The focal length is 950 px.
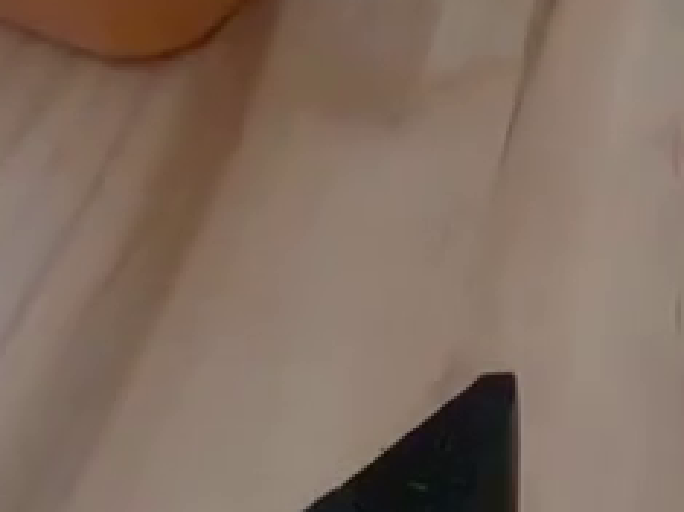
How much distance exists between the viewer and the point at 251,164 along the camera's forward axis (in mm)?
429

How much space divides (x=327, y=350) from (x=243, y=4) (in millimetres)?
203

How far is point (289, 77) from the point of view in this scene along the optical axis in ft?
1.506

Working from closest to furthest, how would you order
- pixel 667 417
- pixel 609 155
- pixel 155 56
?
1. pixel 667 417
2. pixel 609 155
3. pixel 155 56

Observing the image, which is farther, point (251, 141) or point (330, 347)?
point (251, 141)

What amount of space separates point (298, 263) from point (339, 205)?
0.109ft

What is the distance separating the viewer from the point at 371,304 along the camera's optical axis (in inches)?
15.11

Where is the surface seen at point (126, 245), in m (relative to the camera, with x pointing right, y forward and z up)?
(-0.083, 0.409, 0.004)

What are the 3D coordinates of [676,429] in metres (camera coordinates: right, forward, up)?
(0.126, 0.340, -0.066)

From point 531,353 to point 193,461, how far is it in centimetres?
12.9

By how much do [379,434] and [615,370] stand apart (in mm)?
94

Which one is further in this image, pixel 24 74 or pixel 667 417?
pixel 24 74

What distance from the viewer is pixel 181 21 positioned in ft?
1.464

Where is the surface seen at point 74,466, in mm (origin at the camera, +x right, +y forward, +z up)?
(-89, 357, -73)

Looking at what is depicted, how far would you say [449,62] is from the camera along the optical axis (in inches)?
18.11

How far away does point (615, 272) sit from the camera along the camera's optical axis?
383 millimetres

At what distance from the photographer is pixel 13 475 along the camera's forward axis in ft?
1.171

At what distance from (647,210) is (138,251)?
0.213 m

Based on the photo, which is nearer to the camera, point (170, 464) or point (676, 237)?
point (170, 464)

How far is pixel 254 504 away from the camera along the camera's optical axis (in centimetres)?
34.2

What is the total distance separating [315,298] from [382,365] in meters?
0.041

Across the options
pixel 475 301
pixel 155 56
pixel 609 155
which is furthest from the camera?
pixel 155 56

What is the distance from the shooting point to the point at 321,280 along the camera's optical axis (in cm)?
39.2
